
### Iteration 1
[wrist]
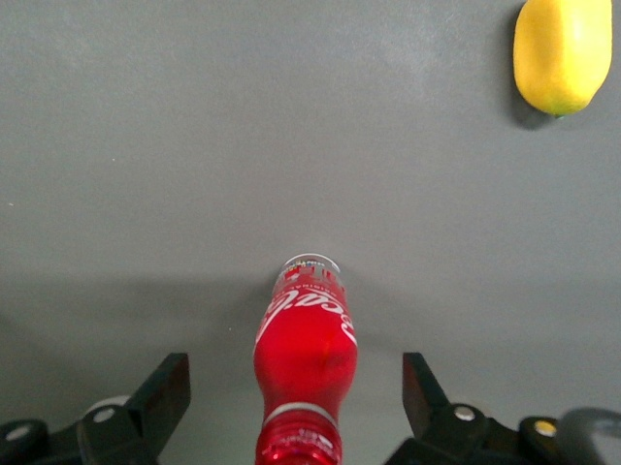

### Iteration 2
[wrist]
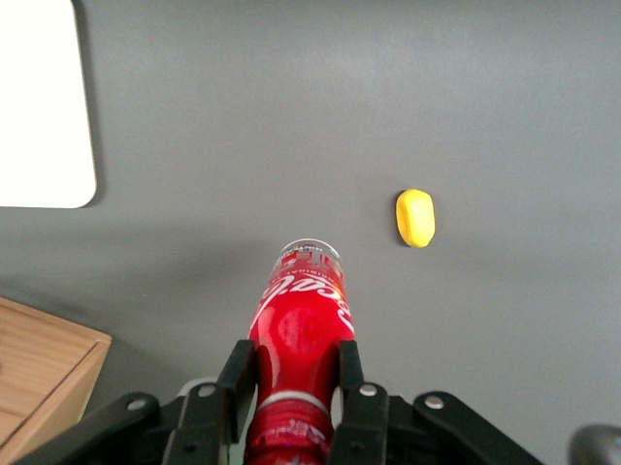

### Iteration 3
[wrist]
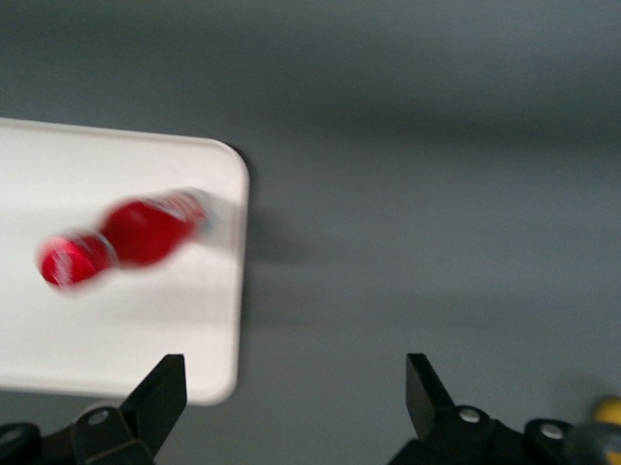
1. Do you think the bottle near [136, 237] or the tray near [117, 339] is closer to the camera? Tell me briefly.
That's the bottle.
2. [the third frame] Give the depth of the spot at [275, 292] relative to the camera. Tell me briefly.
381 millimetres or so.
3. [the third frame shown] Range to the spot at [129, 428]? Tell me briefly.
Looks like 96 millimetres.
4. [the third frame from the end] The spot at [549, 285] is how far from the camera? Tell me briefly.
About 295 millimetres.
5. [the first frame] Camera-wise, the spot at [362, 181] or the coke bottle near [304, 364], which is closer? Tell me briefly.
It looks like the coke bottle near [304, 364] is nearer.
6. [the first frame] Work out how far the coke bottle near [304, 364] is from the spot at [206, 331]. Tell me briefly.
Estimated: 172 millimetres.
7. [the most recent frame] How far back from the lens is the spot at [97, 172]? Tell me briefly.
About 355 millimetres from the camera.
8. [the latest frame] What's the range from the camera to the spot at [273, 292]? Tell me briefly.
Roughly 381 millimetres.
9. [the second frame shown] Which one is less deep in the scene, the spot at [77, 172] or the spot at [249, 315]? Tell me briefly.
The spot at [77, 172] is closest.
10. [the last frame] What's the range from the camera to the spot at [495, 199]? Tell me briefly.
It's roughly 376 millimetres from the lens.
